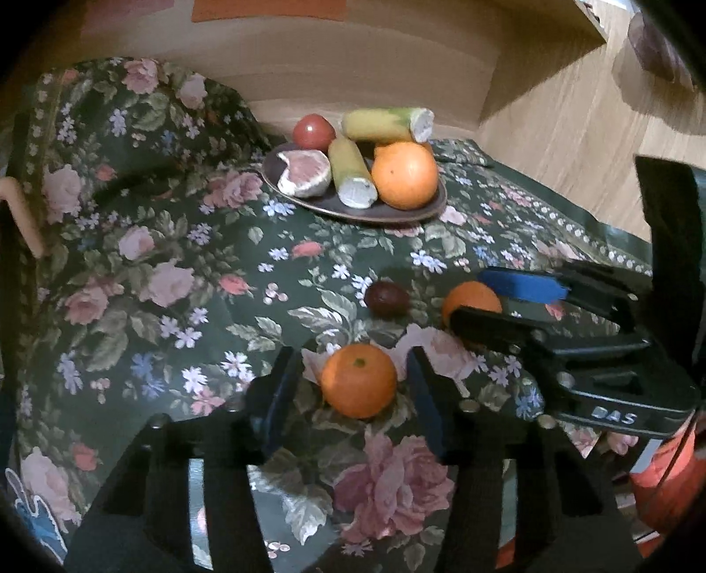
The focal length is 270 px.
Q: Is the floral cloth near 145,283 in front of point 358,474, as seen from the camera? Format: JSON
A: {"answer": false}
